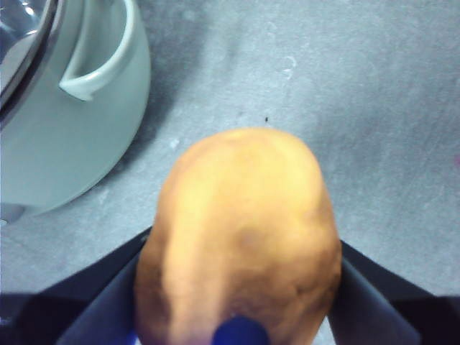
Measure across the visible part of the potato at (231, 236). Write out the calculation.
Real span ~ 5.4 cm
Opposite edges: (149, 236), (338, 236)
Apparent span = 338 - 149 = 189 px
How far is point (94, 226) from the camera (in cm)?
30.0
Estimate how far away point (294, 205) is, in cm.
8.3
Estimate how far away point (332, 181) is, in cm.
27.3
